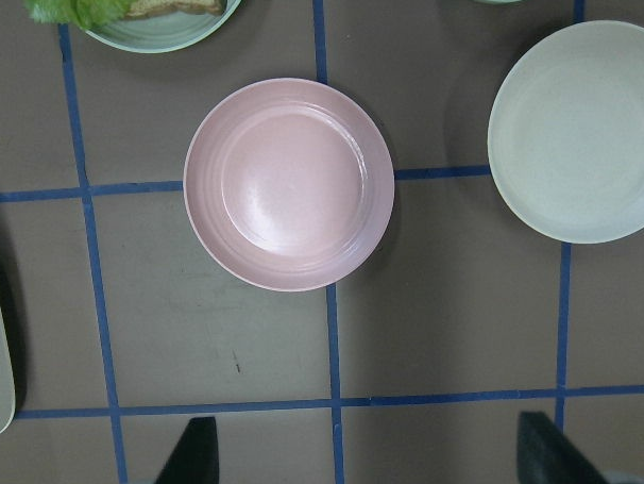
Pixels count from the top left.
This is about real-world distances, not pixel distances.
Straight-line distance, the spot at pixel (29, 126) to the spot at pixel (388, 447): 50.3 centimetres.
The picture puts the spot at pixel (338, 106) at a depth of 47.8 centimetres.
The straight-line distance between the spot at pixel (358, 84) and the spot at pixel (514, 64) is 15.1 centimetres.
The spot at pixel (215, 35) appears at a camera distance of 47.5 centimetres.
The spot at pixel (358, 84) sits 48.0 centimetres from the camera.
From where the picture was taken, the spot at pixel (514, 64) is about 47.3 centimetres away.
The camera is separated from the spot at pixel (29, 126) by 49.3 centimetres.
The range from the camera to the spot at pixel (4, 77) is 48.6 centimetres.
